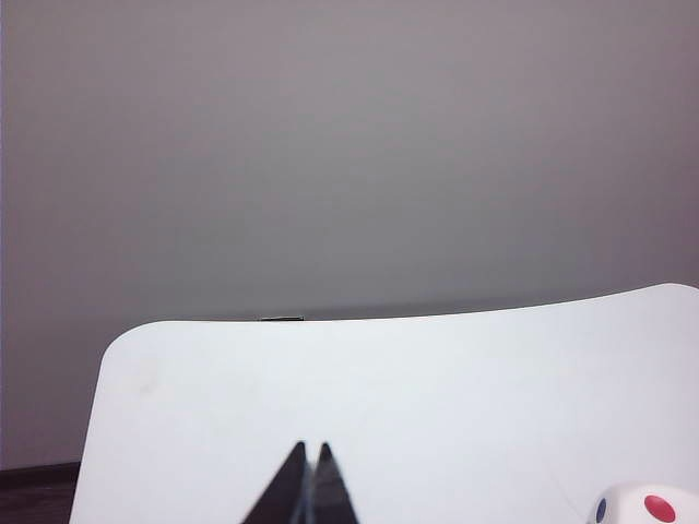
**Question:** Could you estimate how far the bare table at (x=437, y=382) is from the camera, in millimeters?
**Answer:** approx. 454mm

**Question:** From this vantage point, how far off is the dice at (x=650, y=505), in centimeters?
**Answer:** approx. 27.7cm

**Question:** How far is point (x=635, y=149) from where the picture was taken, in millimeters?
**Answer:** approx. 883mm

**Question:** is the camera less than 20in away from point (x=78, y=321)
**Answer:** no

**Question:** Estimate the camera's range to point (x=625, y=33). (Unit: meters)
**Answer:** approx. 0.761m

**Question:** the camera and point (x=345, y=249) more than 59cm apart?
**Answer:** yes

